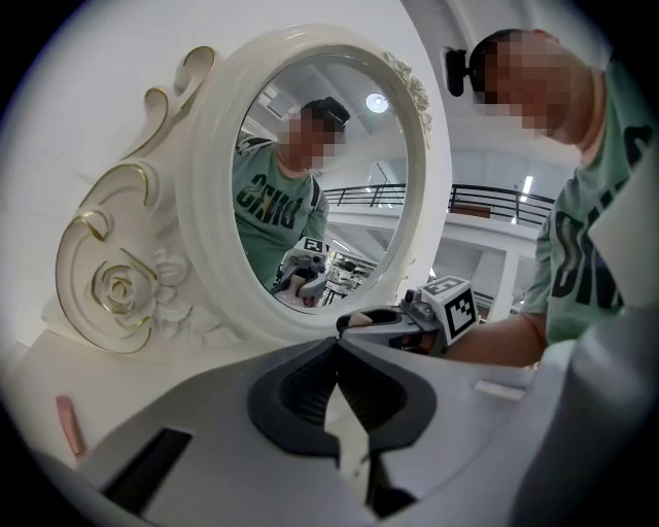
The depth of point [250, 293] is 15cm.
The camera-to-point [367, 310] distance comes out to 24cm.
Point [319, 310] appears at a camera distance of 30cm.
